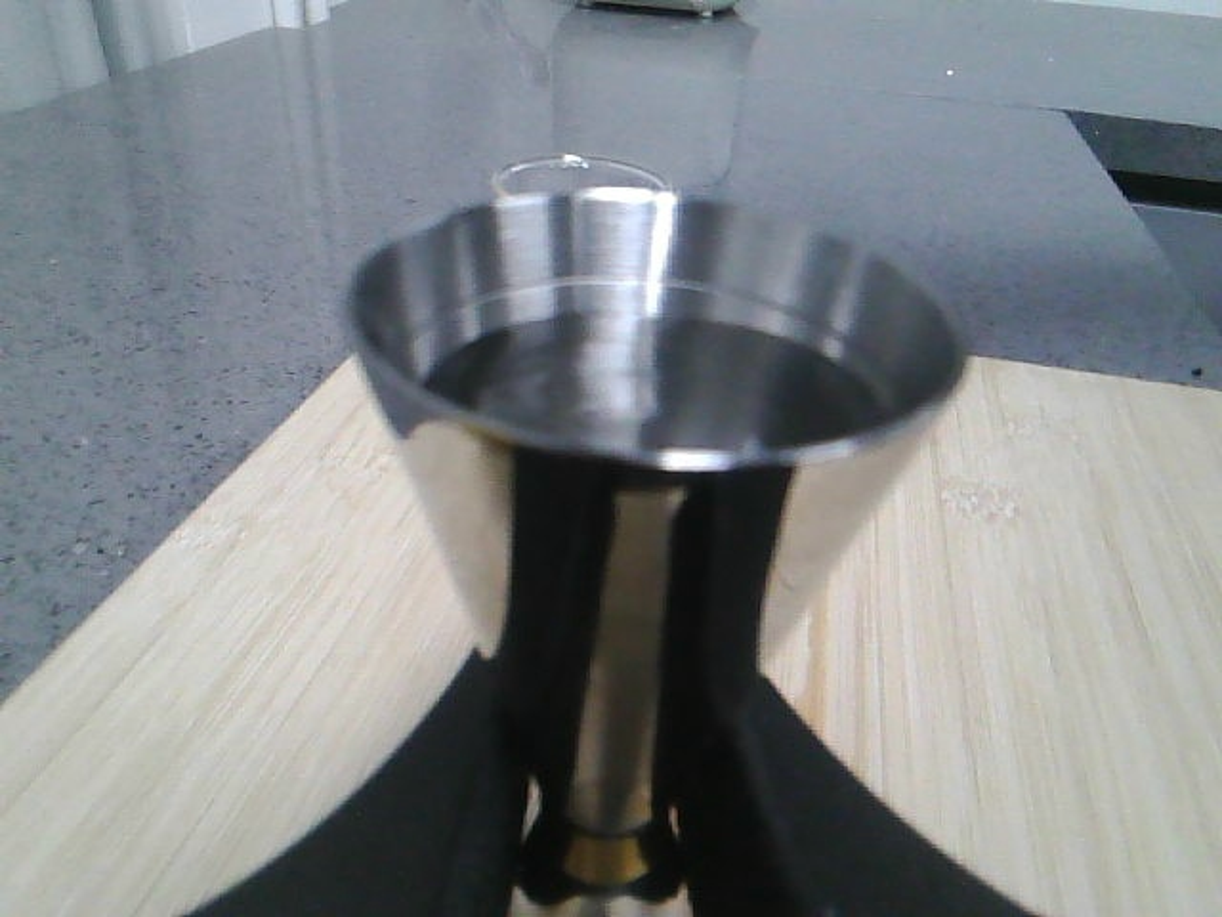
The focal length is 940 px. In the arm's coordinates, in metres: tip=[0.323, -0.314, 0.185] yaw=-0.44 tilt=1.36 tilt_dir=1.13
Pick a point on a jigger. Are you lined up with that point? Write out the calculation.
Jigger: at (655, 400)
Spot straight below the gripper: (608, 687)
Error right in the picture ≈ 0.004 m
Error up in the picture ≈ 0.002 m
Picture right, in the arm's axes = (cos(yaw), sin(yaw)) = (cos(-0.44), sin(-0.44)) = (0.905, -0.426)
Picture up, in the arm's axes = (-sin(yaw), cos(yaw)) = (0.426, 0.905)
Move = error right · picture right + error up · picture up = 0.004 · (0.905, -0.426) + 0.002 · (0.426, 0.905) = (0.004, 0.000) m
New position = tip + move = (0.323, -0.314) + (0.004, 0.000) = (0.327, -0.314) m
Distance to move = √(0.004² + 0.000²) = 0.004 m
Lined up (within 0.02 m)? 0.004 < 0.02, so yes
